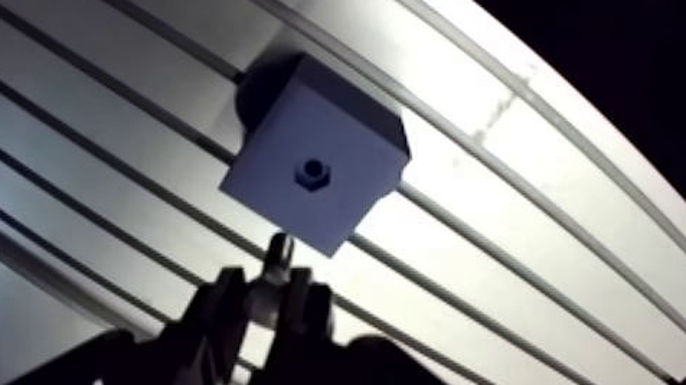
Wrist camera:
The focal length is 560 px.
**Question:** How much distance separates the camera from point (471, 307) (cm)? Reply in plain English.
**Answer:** From the viewpoint of this photo, point (471, 307) is 41.2 cm away.

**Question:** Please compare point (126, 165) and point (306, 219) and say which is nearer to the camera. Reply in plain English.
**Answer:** Of point (126, 165) and point (306, 219), the lower depth value goes to point (306, 219).

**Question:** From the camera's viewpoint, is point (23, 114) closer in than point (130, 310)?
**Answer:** yes

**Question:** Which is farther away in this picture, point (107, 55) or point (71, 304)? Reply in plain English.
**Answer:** Measured from the camera, the farther of point (107, 55) and point (71, 304) is point (71, 304).

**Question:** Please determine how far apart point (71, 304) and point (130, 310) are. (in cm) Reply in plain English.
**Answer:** A string stretched from point (71, 304) to point (130, 310) would measure 5.1 cm.

